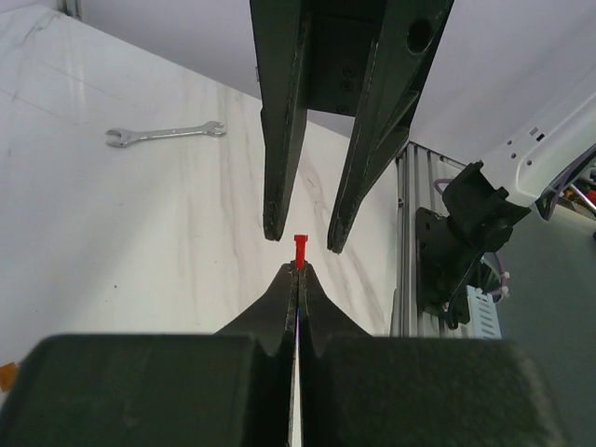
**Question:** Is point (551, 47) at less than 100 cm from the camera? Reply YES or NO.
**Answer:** YES.

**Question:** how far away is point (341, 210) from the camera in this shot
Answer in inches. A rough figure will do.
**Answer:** 6 in.

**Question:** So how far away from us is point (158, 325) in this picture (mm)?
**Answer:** 334 mm.

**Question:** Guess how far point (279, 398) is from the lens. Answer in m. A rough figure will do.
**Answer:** 0.05 m.

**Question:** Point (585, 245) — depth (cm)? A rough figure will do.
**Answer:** 71 cm.

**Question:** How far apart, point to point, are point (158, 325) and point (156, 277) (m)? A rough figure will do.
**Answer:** 0.05 m.

